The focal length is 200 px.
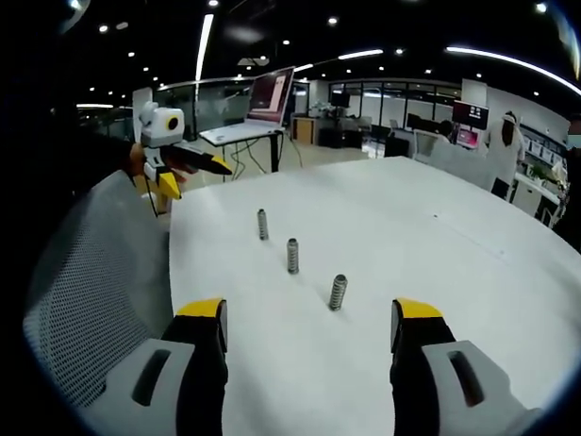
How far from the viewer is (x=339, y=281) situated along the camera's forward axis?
20.2 cm

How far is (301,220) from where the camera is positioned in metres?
0.43

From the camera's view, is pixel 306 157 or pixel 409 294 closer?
pixel 409 294

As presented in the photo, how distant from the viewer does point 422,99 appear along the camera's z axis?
3.71m

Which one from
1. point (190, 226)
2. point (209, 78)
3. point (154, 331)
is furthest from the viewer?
point (209, 78)

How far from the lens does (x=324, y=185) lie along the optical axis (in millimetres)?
605

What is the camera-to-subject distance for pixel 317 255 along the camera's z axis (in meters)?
0.33

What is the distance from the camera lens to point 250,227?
1.328 ft

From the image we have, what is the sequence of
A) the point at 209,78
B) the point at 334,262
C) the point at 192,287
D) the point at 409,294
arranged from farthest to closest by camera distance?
the point at 209,78 → the point at 334,262 → the point at 192,287 → the point at 409,294

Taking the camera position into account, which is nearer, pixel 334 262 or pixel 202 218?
pixel 334 262

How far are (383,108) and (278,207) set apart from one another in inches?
222.85

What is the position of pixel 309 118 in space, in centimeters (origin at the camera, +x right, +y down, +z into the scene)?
(45.1, -245.9, 449.3)

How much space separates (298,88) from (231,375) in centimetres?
625.6

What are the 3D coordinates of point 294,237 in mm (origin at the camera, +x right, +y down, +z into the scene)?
(8, 36, 373)

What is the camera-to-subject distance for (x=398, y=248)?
33.0 cm

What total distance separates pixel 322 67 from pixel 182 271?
6354 millimetres

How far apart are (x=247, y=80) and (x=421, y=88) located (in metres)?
4.83

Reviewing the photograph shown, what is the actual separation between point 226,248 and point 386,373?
31.2cm

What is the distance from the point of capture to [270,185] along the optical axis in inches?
24.12

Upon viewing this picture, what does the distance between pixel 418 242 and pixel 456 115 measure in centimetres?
357.7

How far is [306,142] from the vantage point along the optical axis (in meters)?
4.80

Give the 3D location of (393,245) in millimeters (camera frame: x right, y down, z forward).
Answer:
(193, 53, 338)

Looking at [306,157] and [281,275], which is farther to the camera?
[306,157]
